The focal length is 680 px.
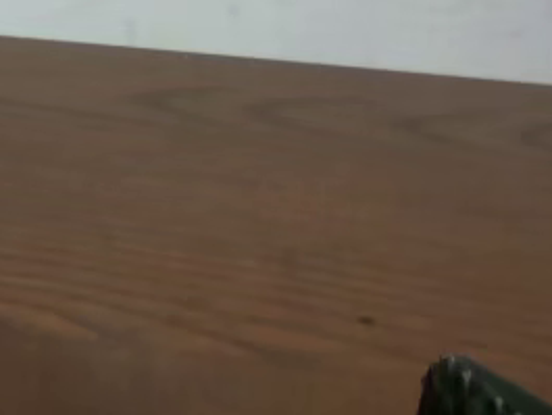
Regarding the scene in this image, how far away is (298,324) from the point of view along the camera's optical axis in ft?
1.127

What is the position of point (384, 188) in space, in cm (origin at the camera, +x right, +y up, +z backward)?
(6.5, 1.3, -45.7)

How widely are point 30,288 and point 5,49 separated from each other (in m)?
0.303

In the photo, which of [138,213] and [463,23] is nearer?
[138,213]

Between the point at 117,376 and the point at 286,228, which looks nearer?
the point at 117,376

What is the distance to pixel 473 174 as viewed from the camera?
489 mm

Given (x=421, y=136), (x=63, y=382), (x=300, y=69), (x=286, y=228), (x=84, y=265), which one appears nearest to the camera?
(x=63, y=382)

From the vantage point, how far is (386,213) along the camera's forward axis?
0.435m

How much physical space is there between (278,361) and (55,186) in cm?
17.4

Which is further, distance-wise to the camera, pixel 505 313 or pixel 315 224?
pixel 315 224

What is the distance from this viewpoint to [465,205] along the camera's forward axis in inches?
17.94

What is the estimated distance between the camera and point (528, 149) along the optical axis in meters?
0.532

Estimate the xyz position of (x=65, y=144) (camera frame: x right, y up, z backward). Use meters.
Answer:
(-0.142, 0.042, -0.440)

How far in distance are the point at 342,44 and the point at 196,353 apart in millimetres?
379

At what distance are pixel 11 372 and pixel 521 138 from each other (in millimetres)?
409

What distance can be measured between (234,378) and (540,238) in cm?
22.1

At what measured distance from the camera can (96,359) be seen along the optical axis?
30.1 cm

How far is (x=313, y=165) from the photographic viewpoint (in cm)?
46.7

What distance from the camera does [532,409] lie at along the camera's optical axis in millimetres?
92

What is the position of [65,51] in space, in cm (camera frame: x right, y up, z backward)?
(-18.2, 13.6, -55.8)

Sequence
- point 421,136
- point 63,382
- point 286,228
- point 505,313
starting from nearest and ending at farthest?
1. point 63,382
2. point 505,313
3. point 286,228
4. point 421,136

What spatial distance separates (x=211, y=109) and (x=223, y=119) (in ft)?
0.055

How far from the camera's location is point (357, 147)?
1.633 feet
